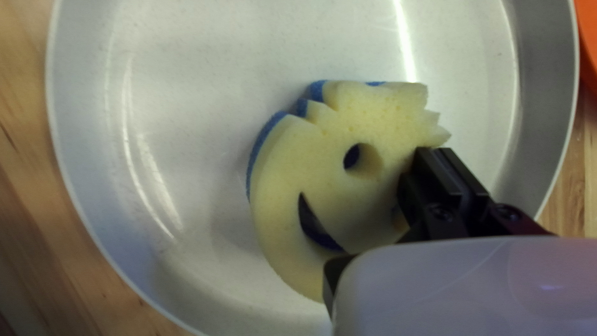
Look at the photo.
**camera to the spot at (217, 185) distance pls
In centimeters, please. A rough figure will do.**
17 centimeters.

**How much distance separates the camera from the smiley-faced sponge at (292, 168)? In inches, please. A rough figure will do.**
Estimated at 5 inches.

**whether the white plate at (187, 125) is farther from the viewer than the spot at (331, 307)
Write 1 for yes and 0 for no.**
1

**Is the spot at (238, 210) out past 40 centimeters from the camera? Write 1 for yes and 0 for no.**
0

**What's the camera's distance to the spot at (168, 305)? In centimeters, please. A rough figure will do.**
The camera is 17 centimeters from the spot at (168, 305).

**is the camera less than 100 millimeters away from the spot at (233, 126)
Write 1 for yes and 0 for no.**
0

